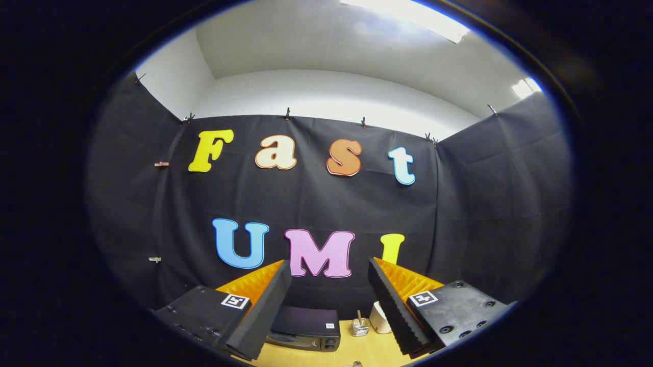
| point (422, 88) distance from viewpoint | 207 cm |
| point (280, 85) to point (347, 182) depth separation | 77 cm |
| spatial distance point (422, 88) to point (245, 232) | 334 cm |
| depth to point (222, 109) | 153 cm |
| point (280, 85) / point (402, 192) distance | 210 cm |
